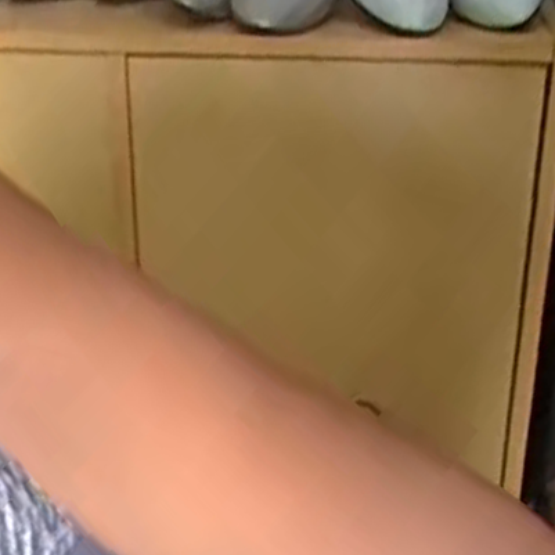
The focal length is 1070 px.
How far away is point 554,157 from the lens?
940 millimetres

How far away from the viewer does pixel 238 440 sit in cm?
22.2

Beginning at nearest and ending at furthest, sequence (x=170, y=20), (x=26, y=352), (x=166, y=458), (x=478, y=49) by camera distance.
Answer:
(x=26, y=352)
(x=166, y=458)
(x=478, y=49)
(x=170, y=20)

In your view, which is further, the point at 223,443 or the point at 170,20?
the point at 170,20

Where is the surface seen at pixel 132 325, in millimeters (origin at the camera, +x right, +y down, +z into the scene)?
(-27, 9, 197)

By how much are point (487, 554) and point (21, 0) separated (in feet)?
2.993

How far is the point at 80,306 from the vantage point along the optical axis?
0.624ft

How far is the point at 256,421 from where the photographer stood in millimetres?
223

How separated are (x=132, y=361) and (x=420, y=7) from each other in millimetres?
802

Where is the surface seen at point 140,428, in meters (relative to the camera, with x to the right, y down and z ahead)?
(-0.027, 0.030, 0.209)

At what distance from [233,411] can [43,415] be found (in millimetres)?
43

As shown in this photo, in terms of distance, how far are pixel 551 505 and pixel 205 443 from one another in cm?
119.2

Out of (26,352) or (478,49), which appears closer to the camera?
(26,352)

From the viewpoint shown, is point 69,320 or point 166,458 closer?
point 69,320

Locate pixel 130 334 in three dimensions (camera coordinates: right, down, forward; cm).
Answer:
(-2.7, 1.1, 19.8)

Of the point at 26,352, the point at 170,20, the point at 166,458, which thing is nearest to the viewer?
the point at 26,352

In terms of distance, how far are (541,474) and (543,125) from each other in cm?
56.0

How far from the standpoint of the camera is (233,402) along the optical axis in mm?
220

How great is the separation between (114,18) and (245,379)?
0.822 meters

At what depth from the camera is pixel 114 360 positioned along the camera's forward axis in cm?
19.8

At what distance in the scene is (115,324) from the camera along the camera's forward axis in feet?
0.640

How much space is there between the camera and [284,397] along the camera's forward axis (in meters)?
0.224

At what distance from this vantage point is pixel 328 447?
0.759 feet
